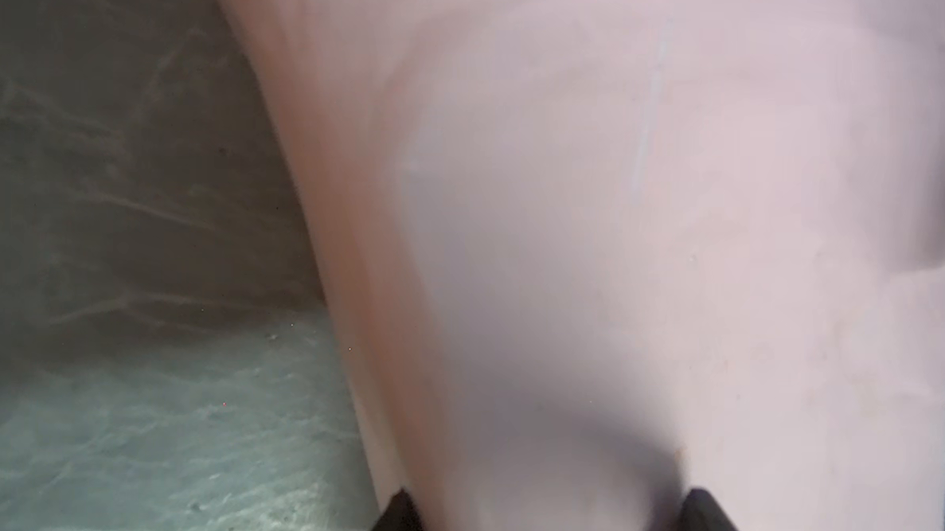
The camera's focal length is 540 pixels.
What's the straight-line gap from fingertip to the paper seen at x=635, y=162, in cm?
around 6.2 cm
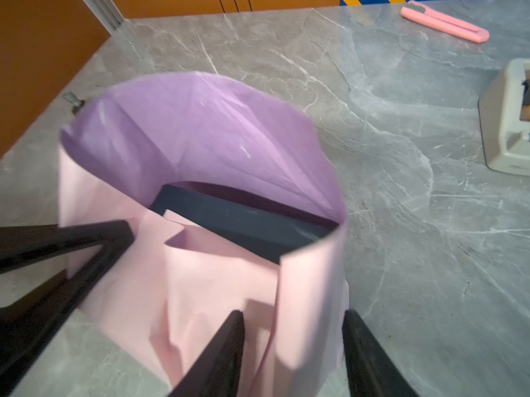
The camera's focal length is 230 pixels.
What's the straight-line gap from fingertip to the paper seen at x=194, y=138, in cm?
around 11.1 cm
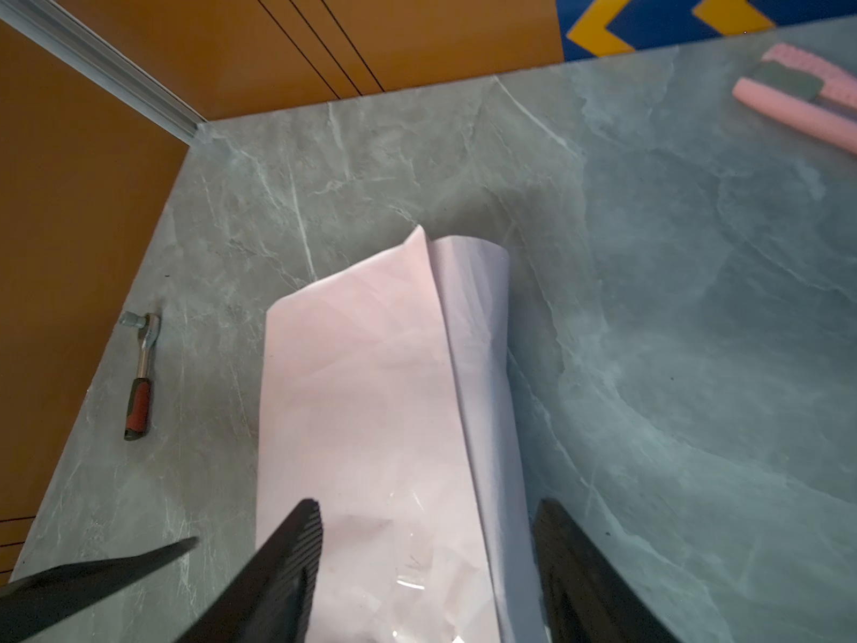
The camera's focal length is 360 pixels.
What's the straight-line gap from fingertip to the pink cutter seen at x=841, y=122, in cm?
around 27.2 cm
